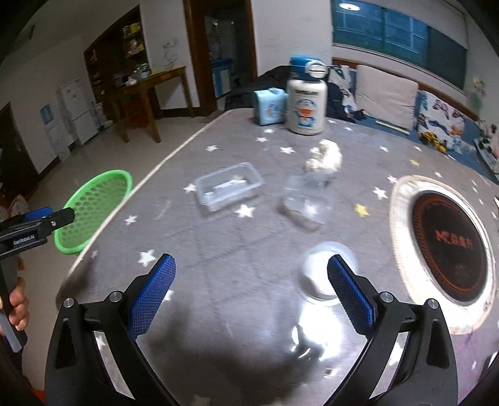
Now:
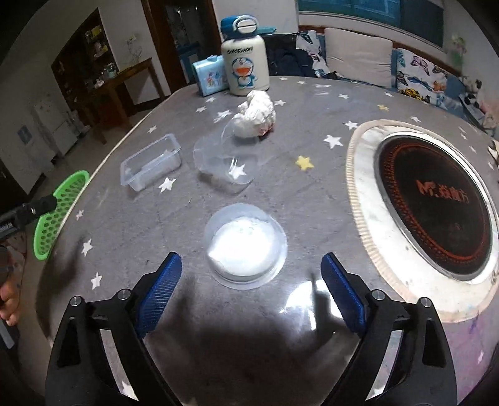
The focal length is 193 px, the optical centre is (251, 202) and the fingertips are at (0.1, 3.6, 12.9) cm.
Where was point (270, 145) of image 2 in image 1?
[334, 190]
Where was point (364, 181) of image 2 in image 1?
[401, 229]
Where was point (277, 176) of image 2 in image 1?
[344, 219]
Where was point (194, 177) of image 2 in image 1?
[272, 209]
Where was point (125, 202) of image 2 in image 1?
[197, 220]
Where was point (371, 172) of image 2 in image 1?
[406, 222]
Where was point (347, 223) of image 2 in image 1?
[391, 259]
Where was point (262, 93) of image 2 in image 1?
[334, 145]
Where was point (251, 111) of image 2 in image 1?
[327, 161]
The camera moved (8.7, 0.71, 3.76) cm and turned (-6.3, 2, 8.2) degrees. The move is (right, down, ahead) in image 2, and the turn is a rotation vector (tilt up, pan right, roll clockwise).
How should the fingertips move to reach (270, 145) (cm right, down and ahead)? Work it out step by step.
In image 1: (334, 190)
Lens distortion: too large to triangulate
Depth ≈ 23.3 cm
Right of the camera ≈ 2.4 cm
Down from the camera ≈ -7.1 cm
From the fingertips = (right, down, depth) - fingertips = (2.4, -7.1, 23.3) - (0.1, 3.6, 12.9) = (2.3, -10.7, 10.4) cm
Between the fingers? no
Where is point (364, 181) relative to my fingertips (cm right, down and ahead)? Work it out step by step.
In image 1: (401, 229)
Lens distortion: too large to triangulate
Depth ≈ 18.1 cm
Right of the camera ≈ 12.2 cm
Down from the camera ≈ -2.2 cm
From the fingertips = (right, down, depth) - fingertips = (12.2, -2.2, 18.1) - (0.1, 3.6, 12.9) = (12.1, -5.8, 5.2) cm
Between the fingers? no
